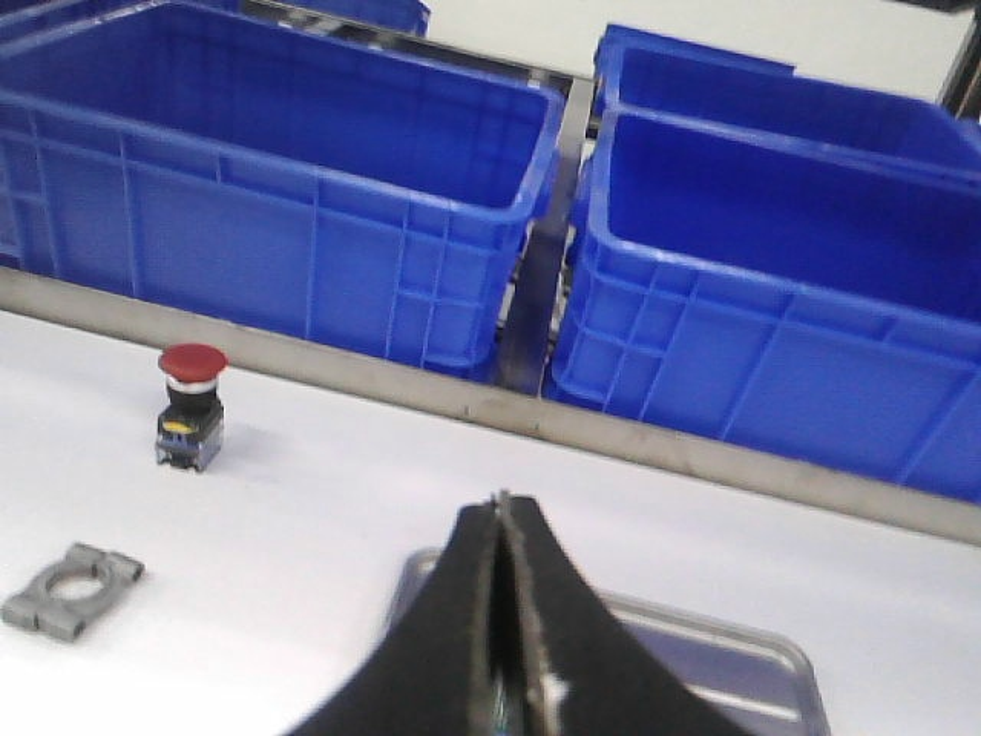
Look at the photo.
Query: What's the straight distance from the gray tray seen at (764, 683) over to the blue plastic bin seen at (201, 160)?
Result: About 482mm, straight-line.
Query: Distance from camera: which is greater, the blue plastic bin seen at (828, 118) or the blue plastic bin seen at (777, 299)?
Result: The blue plastic bin seen at (828, 118) is the more distant one.
